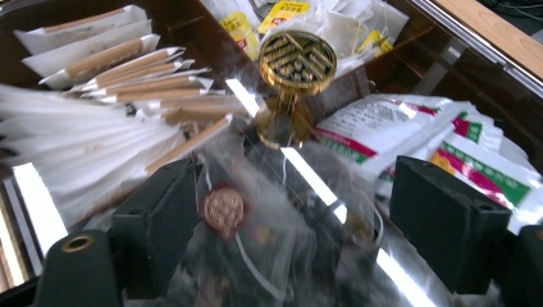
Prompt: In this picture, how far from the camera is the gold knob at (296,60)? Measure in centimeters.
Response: 11.4 cm or so.

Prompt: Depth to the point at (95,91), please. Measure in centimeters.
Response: 14.9 cm, roughly.

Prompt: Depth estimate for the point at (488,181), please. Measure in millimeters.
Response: About 139 mm.

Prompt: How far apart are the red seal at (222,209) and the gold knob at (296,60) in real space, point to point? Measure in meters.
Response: Around 0.067 m, point to point.

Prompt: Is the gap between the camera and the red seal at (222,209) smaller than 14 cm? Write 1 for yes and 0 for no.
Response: 1

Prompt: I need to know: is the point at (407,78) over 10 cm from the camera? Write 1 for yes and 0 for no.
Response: 1

